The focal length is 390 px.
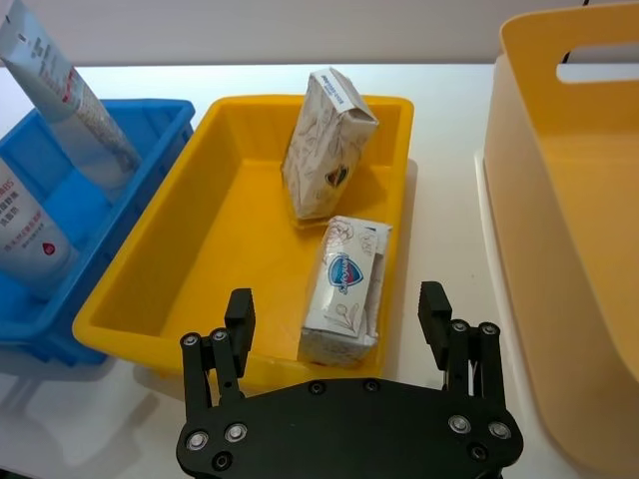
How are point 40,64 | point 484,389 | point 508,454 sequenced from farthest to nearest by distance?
point 40,64
point 484,389
point 508,454

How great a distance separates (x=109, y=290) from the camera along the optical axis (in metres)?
0.242

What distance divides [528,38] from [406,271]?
207 mm

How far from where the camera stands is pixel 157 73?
1.802 ft

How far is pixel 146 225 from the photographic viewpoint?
273 mm

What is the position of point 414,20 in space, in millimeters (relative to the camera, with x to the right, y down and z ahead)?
(111, -259, 461)

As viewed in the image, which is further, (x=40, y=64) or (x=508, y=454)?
(x=40, y=64)

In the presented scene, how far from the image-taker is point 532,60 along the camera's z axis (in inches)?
12.55

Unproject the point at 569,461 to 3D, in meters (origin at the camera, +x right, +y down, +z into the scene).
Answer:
(0.141, 0.126, 0.220)

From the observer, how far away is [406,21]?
464 mm

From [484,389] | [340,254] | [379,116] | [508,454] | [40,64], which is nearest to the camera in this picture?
[508,454]

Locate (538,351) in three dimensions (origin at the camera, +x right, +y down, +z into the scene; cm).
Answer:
(12.3, 6.4, 22.1)

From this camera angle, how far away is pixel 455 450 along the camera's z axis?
98mm

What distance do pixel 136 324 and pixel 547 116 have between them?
384mm

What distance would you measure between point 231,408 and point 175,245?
0.216m

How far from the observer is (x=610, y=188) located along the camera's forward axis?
0.332 meters

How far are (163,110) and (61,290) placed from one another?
0.641ft

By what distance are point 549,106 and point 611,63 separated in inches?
6.99

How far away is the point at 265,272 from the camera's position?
0.318 meters

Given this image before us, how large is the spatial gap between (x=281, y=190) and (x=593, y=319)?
0.275 m

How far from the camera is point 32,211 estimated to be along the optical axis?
282 millimetres

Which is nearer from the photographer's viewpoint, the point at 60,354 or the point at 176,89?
the point at 60,354
